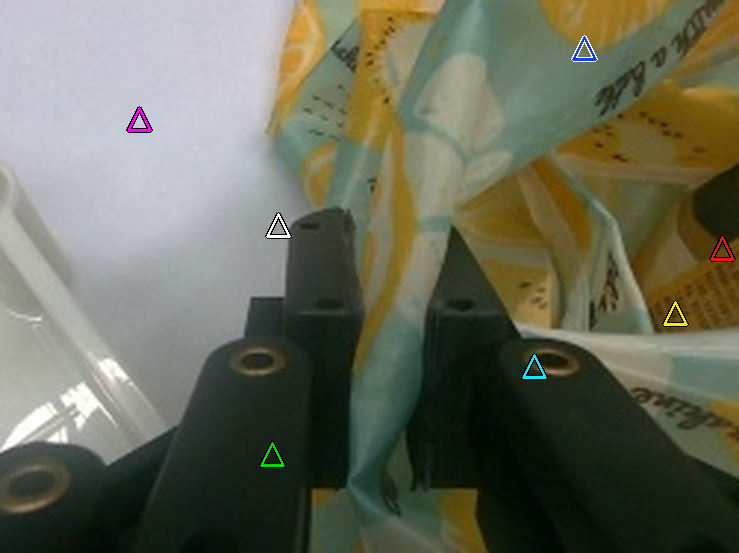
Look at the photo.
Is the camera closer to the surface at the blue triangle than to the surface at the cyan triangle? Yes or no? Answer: no
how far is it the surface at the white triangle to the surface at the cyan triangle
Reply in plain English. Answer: I get 101 mm.
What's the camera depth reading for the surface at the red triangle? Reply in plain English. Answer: The camera is 131 mm from the surface at the red triangle.
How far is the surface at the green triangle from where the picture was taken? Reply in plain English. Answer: About 61 mm.
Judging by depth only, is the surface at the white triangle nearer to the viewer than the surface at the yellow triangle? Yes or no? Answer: no
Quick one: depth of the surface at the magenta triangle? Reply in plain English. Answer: I'd estimate 174 mm.
